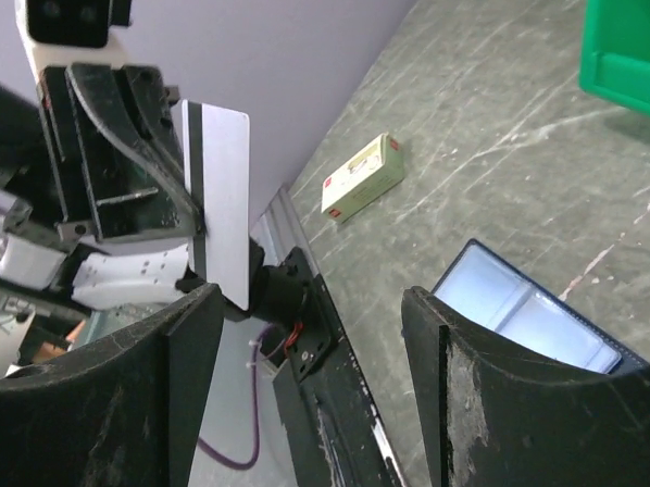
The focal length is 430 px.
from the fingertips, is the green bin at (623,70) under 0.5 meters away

yes

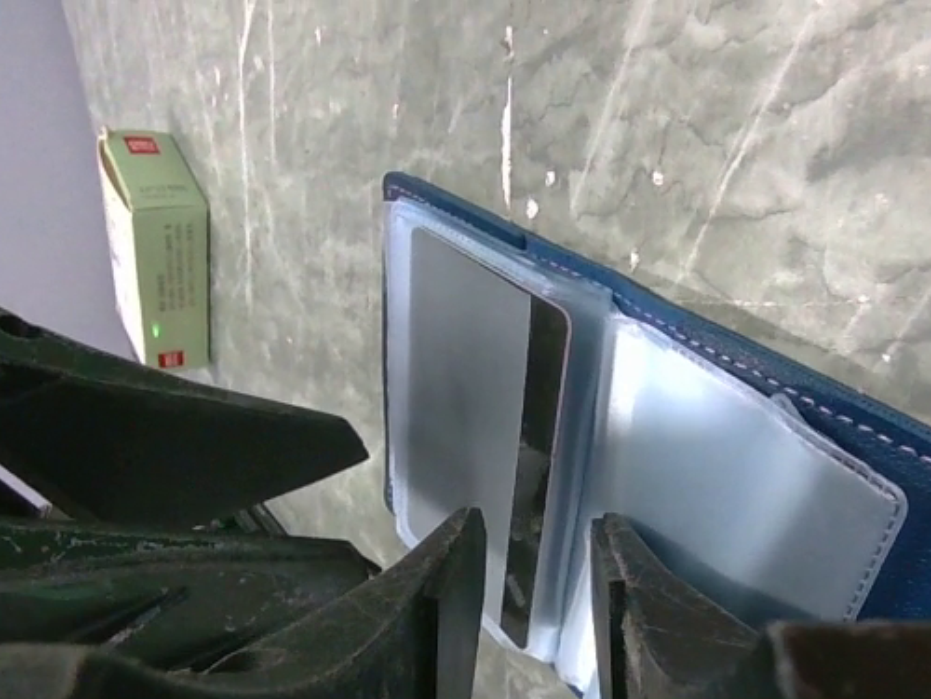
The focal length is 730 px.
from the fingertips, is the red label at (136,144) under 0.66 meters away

yes

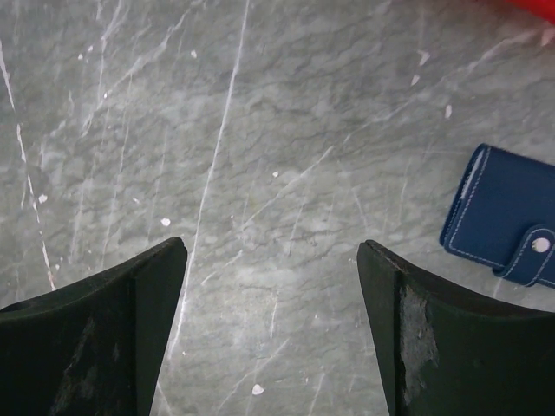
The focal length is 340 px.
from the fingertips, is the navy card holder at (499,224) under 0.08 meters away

no

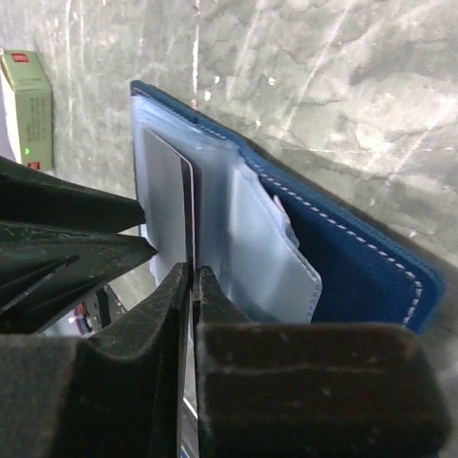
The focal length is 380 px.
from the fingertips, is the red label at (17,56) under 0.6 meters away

yes

